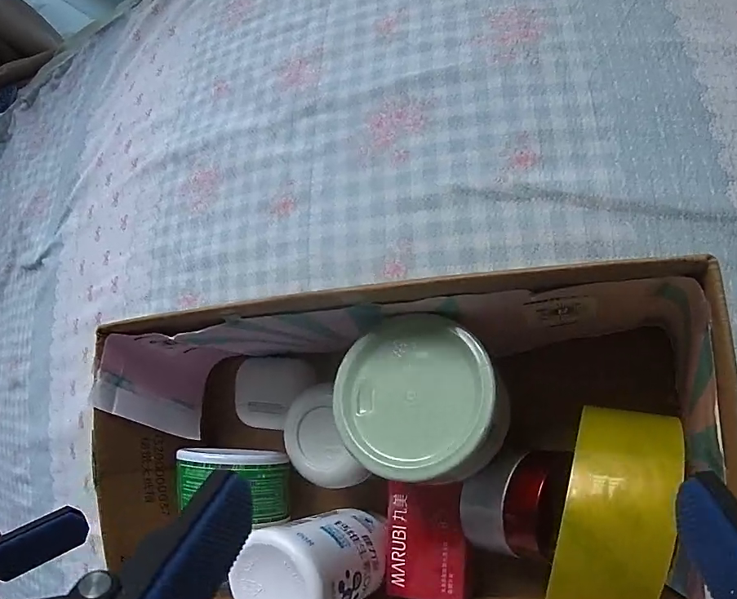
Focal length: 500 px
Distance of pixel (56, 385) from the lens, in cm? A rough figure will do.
~44 cm
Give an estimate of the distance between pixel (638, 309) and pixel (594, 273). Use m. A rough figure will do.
~0.05 m
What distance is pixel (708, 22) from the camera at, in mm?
~235 mm
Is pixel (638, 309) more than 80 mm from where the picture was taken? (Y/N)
Y
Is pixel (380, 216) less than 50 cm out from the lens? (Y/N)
Y
